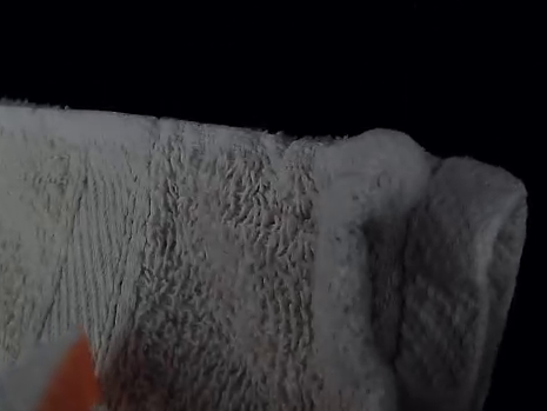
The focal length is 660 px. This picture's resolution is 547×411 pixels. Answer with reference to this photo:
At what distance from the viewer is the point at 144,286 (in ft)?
0.435

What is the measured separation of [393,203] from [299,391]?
0.125ft

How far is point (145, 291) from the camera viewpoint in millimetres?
132

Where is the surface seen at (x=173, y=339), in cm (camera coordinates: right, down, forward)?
(-2.0, 2.7, 12.8)

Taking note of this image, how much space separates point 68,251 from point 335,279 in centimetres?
6.6

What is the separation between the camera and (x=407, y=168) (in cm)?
11.0

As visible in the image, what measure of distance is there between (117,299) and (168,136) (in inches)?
1.43

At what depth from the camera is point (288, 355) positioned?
0.117 m

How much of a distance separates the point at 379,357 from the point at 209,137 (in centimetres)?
5.4

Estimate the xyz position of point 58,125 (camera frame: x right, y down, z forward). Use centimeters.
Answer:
(-5.2, -2.0, 14.8)

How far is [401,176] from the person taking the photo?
0.361ft

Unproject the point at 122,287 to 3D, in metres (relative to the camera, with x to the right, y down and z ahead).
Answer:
(-0.032, 0.017, 0.135)

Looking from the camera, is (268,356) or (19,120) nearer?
(268,356)

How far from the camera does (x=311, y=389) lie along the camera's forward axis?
11.4 cm

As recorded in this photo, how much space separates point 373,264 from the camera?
0.112 m

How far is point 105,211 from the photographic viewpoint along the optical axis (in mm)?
139

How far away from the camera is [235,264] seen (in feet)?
0.408

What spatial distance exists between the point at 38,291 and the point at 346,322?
7.7 cm

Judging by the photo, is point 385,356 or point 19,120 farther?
point 19,120

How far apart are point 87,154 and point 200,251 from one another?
39mm
